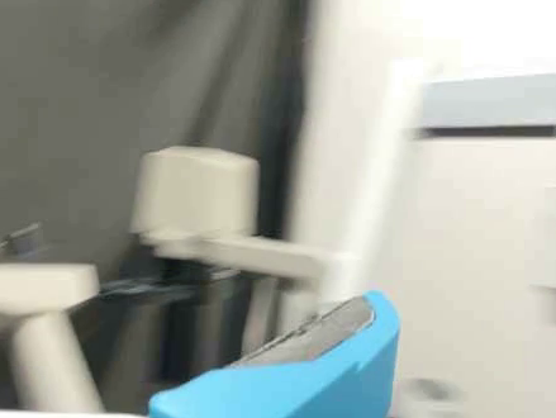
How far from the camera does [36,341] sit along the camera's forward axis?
52.6 cm

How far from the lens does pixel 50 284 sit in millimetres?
540

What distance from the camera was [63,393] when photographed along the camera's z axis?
1.660ft

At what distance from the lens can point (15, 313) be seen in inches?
20.78

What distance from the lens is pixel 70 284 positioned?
548 millimetres

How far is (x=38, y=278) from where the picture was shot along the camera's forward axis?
53.6 cm
